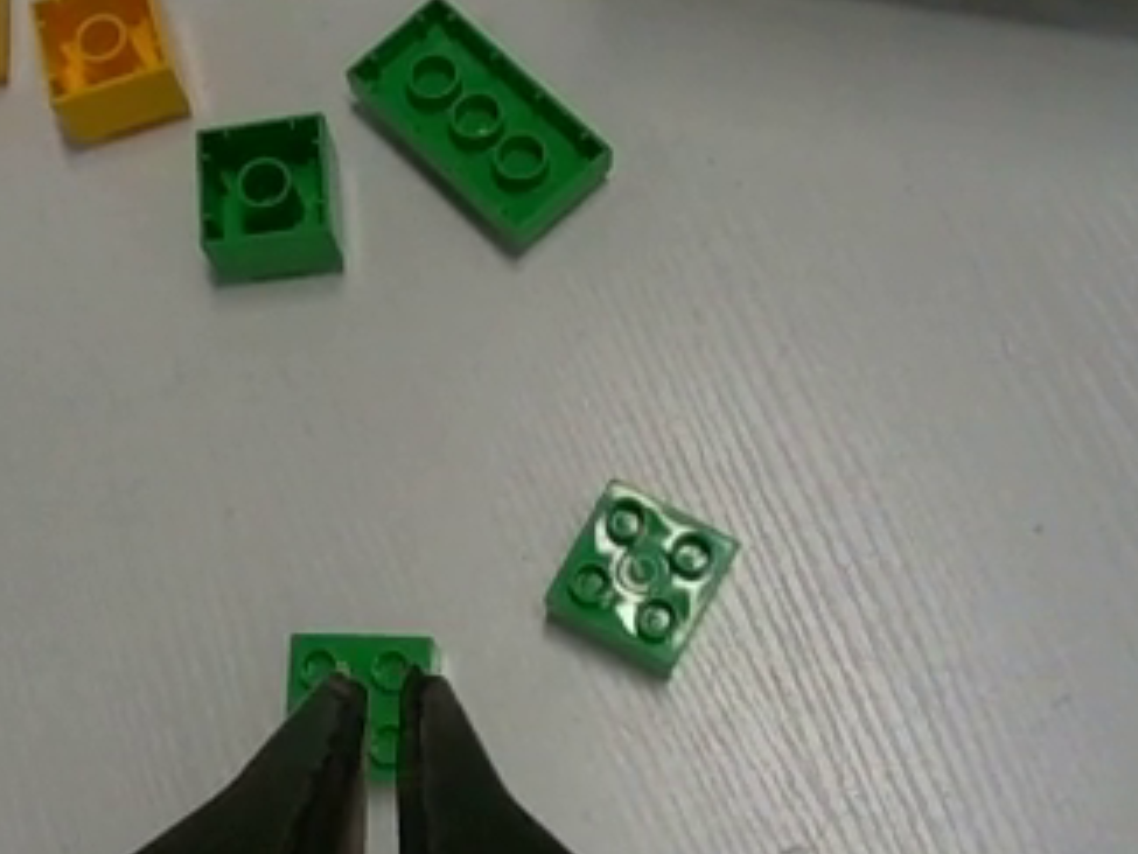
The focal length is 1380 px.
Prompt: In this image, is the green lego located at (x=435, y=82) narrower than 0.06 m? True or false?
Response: true

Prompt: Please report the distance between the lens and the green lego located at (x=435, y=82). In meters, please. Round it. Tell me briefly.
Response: Roughly 0.35 m from the viewpoint.

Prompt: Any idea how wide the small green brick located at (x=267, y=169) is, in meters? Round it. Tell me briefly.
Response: Around 0.03 m across.

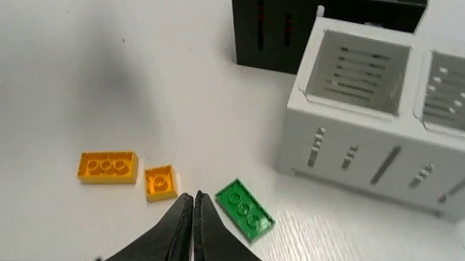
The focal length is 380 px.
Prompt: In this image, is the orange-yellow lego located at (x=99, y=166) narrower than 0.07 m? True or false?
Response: true

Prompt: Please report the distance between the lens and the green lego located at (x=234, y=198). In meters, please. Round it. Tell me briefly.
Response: Roughly 0.41 m from the viewpoint.

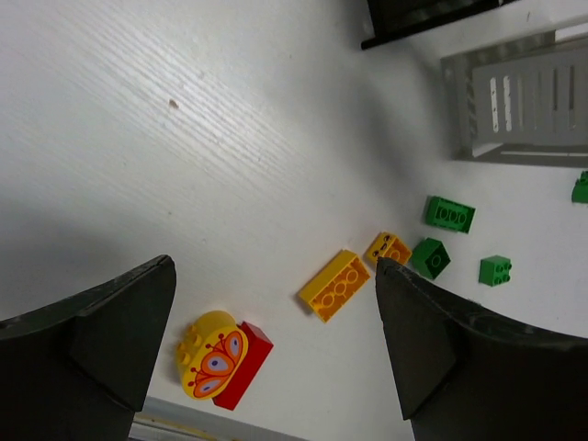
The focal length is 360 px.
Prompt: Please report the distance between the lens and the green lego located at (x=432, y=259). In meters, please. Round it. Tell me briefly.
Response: Roughly 0.38 m from the viewpoint.

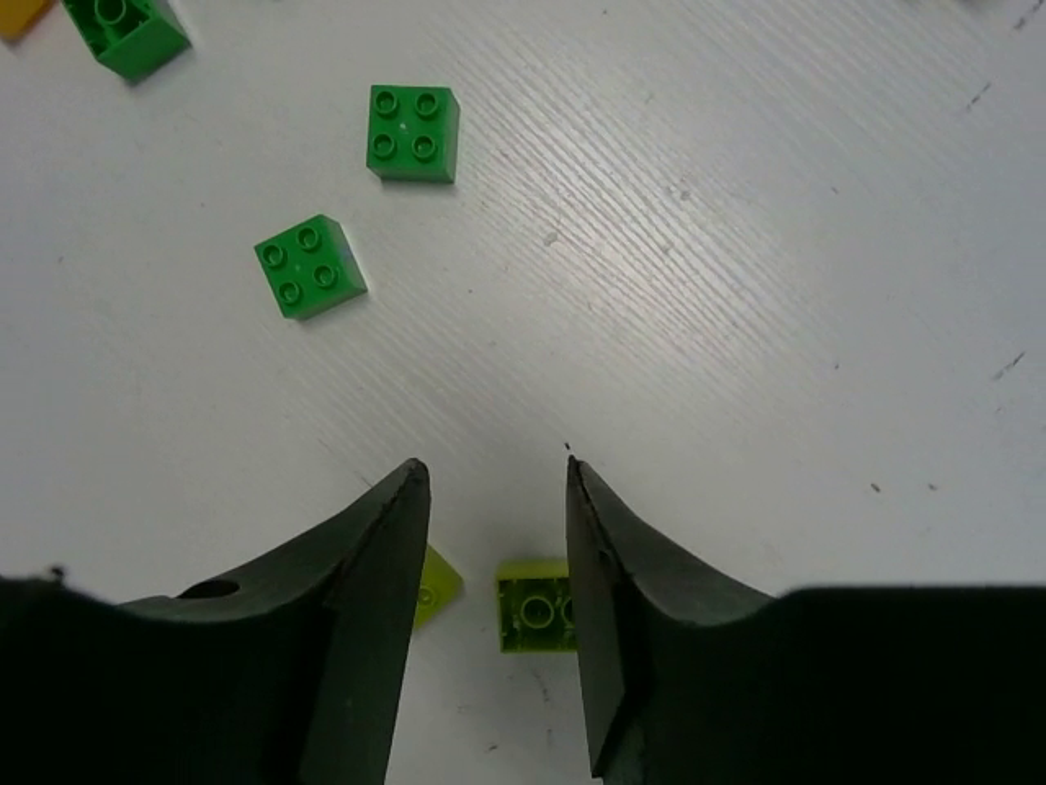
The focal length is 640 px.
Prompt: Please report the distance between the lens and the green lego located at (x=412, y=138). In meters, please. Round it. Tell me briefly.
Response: Roughly 0.24 m from the viewpoint.

